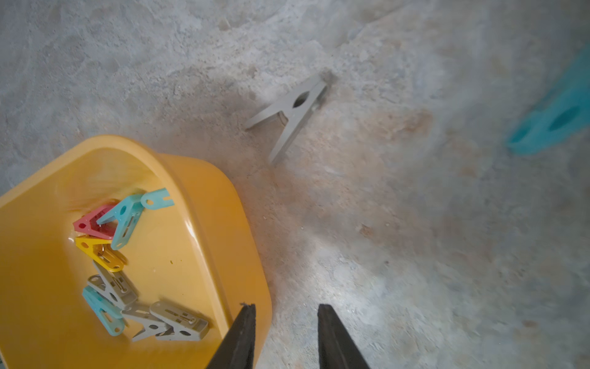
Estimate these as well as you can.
1. With pixel x growing to the right, is the x of the grey plastic clothespin at (189, 328) minus the x of the teal clothespin at (99, 304) positive or negative?
Positive
2. Reading the scene right to left like a line of text, which comes first, the grey plastic clothespin at (189, 328) or the teal clothespin at (99, 304)?
The grey plastic clothespin
